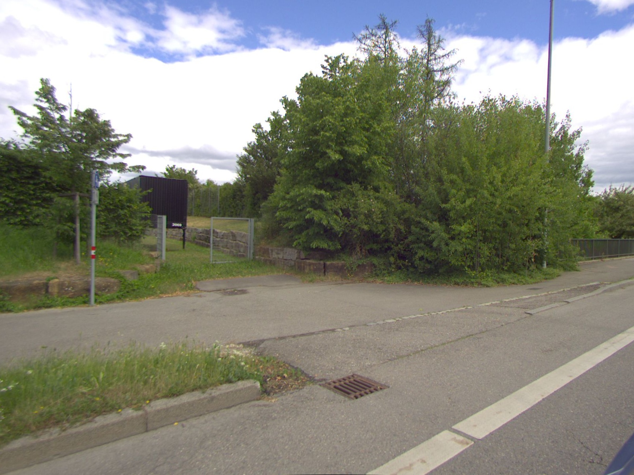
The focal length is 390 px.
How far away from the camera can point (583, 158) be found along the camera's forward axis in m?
19.9

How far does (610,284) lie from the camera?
10723 millimetres

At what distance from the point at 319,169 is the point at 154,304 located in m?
8.44

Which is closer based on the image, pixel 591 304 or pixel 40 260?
pixel 591 304

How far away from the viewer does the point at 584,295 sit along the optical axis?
9.16 m

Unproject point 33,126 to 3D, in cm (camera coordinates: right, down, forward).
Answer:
(-657, -249, 943)

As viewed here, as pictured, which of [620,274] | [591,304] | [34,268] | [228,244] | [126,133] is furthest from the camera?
[228,244]

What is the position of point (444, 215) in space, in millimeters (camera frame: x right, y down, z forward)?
(4659, -782, 14098)

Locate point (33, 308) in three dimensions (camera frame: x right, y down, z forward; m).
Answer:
(-5.93, 1.43, 8.57)

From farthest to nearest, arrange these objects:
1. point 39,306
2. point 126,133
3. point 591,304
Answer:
point 126,133
point 39,306
point 591,304

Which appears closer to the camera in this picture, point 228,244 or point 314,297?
point 314,297

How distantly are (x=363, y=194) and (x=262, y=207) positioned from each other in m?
5.59

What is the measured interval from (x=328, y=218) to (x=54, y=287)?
799 cm

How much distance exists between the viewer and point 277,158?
585 inches

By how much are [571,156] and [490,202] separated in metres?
8.03

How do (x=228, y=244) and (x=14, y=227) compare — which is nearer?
(x=14, y=227)

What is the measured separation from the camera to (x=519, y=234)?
41.2 feet

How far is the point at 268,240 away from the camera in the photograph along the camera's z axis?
56.6ft

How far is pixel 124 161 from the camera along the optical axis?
11.3 metres

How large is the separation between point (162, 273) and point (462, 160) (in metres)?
10.1

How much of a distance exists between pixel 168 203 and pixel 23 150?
40.6 feet

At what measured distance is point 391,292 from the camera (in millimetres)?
10914

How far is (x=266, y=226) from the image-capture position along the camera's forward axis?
17388 millimetres
